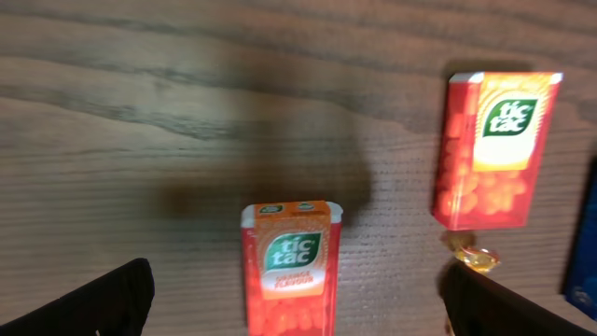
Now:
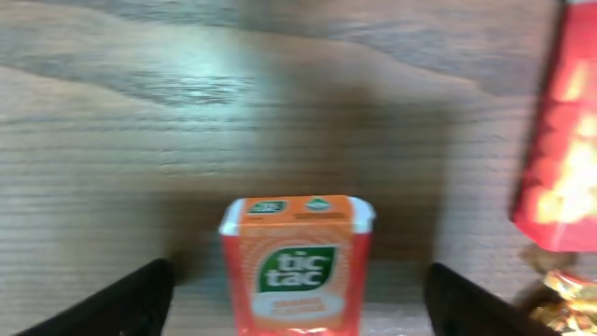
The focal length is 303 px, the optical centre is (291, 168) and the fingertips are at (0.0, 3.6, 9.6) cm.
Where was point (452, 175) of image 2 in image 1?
[392, 185]
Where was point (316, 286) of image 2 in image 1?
[307, 262]
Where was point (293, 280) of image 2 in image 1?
[291, 259]
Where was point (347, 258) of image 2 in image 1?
[327, 240]
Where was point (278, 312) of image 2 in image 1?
[280, 284]
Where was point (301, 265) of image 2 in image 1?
[297, 247]
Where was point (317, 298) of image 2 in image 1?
[307, 271]
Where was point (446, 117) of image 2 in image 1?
[385, 146]
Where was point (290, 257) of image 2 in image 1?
[289, 241]
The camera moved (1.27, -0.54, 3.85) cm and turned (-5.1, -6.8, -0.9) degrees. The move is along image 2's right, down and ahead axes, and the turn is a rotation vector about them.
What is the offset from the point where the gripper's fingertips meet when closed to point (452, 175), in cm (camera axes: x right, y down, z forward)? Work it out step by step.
Match in image 1: (392, 185)
Lens distortion: small
Without the rotation = (392, 185) rotated by (5.1, 6.8, 0.9) degrees = (434, 160)
Disparity in x = 434 - 452 = -18 px
Pixels from centre = 434 - 291 = 143 px
Depth = (focal length × move right - pixels from centre × move ahead) / disparity = (303 × 1.27 - 143 × 3.85) / (-18) = (384.81 - 550.55) / (-18) = -165.74 / (-18) = 9.2 cm
Right of the camera = (x - centre x) × depth / focal length = (452 - 291) × 9.2 / 303 = 4.9 cm
Down from the camera = (y - centre y) × depth / focal length = (175 - 168) × 9.2 / 303 = 0.2 cm
Offset = (right, down, depth) - fingertips = (4.9, 0.2, 9.2) - (0.0, 3.6, 9.6) = (4.9, -3.4, -0.4) cm
Would the fingertips close on that exact spot? no
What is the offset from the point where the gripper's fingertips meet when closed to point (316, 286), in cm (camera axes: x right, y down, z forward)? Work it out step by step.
Match in image 1: (307, 262)
Lens distortion: small
Without the rotation = (307, 262) rotated by (5.1, 6.8, 0.9) degrees = (341, 235)
Disparity in y = 235 - 286 = -51 px
Pixels from centre = 235 - 168 = 67 px
Depth = (focal length × move down - pixels from centre × move ahead) / disparity = (303 × (-0.54) - 67 × 3.85) / (-51) = (-163.62 - 257.95) / (-51) = -421.57 / (-51) = 8.3 cm
Right of the camera = (x - centre x) × depth / focal length = (316 - 291) × 8.3 / 303 = 0.7 cm
Down from the camera = (y - centre y) × depth / focal length = (286 - 168) × 8.3 / 303 = 3.2 cm
Offset = (right, down, depth) - fingertips = (0.7, 3.2, 8.3) - (0.0, 3.6, 9.6) = (0.7, -0.4, -1.3) cm
Would the fingertips close on that exact spot? yes
